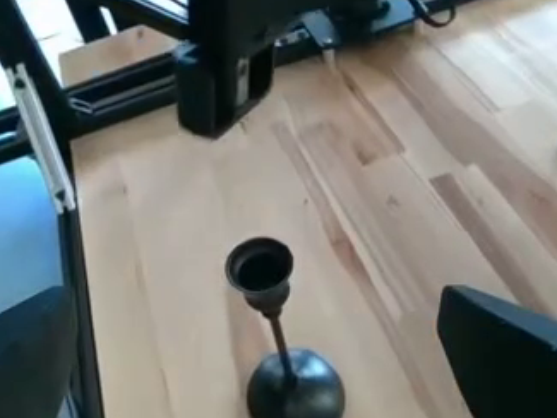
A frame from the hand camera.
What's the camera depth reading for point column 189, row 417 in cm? It's about 39.9 cm away.
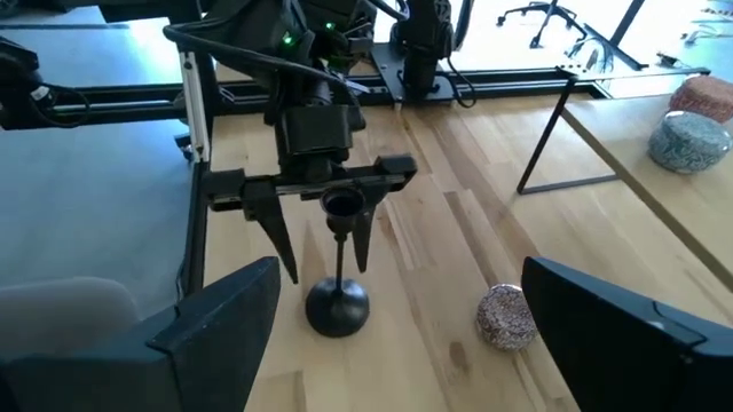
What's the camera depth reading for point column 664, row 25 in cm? It's about 318.4 cm away.
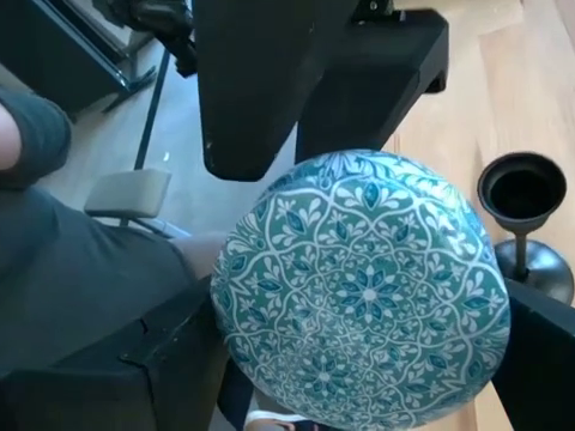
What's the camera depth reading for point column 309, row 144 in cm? It's about 11.2 cm away.
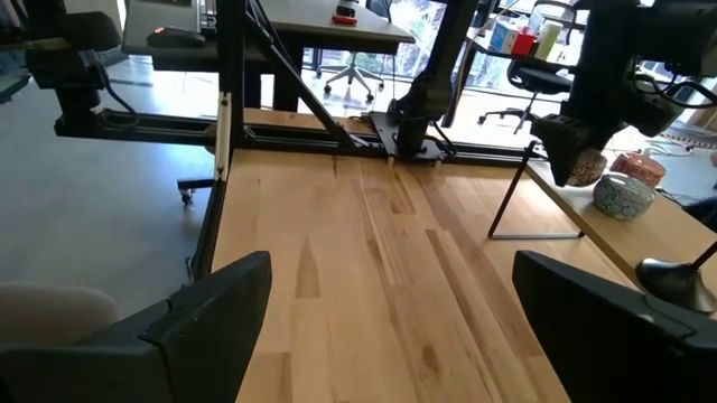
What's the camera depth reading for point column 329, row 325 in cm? It's about 42.3 cm away.
